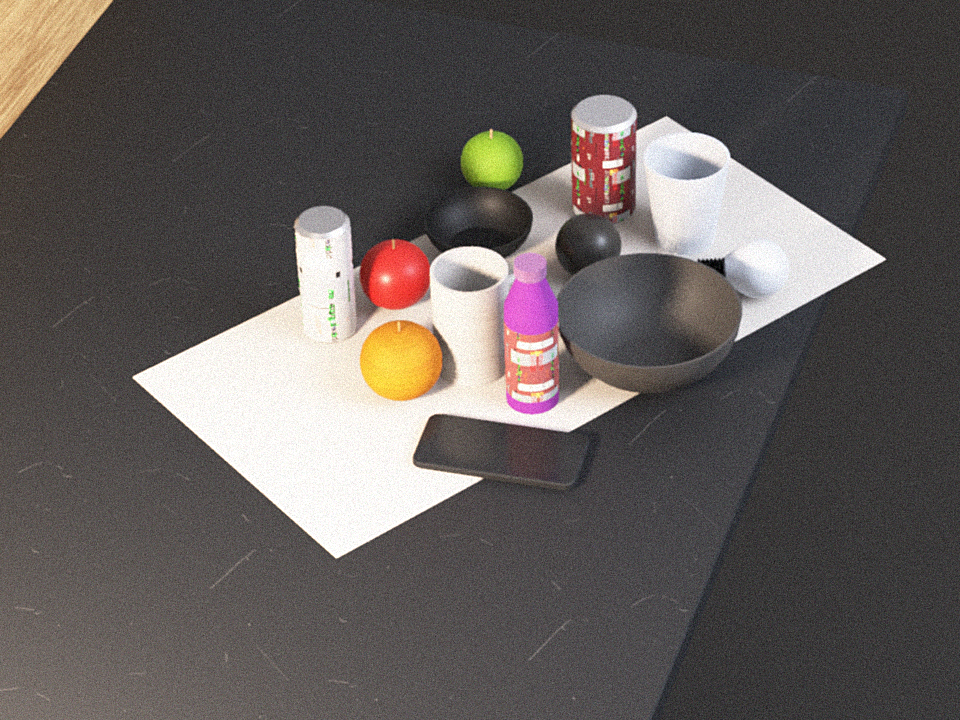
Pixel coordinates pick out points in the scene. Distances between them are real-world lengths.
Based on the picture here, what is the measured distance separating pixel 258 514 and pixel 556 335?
32.5 cm

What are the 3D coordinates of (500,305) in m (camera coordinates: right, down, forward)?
(0.019, -0.052, 2.767)

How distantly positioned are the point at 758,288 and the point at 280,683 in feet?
2.21

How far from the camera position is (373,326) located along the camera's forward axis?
288.9 centimetres

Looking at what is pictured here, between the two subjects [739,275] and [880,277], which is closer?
[739,275]

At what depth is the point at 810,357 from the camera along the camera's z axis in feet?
13.00

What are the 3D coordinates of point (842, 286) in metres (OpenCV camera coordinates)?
(0.506, -0.103, 4.081)

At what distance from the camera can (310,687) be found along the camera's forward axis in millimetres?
2505

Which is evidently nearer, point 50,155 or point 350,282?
point 350,282

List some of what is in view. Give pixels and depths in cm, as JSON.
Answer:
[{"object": "bulb", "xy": [753, 268], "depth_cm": 286.9}]

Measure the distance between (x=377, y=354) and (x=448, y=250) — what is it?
8.38 inches

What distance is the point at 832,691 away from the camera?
347.3cm

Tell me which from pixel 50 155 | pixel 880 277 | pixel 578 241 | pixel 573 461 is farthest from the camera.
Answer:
pixel 880 277

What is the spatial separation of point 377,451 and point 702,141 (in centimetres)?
49.3

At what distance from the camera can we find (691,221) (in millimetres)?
2932

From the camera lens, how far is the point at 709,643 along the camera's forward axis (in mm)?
3541

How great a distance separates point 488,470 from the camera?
8.872ft

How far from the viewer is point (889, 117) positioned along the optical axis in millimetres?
3149
